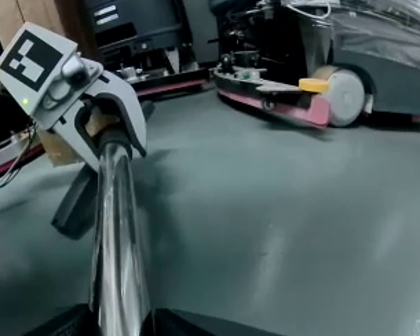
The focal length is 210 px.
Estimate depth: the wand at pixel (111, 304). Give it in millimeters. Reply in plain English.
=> I'd say 78mm.
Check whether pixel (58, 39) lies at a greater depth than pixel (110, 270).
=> Yes.
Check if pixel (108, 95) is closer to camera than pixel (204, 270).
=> No.
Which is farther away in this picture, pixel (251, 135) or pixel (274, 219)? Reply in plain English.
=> Pixel (251, 135), it's more distant.
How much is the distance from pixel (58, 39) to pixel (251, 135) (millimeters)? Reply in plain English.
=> Straight line: 406mm.
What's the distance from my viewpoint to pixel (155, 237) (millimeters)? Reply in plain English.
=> Its depth is about 226mm.
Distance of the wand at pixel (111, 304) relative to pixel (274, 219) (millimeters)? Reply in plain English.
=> Just about 215mm.
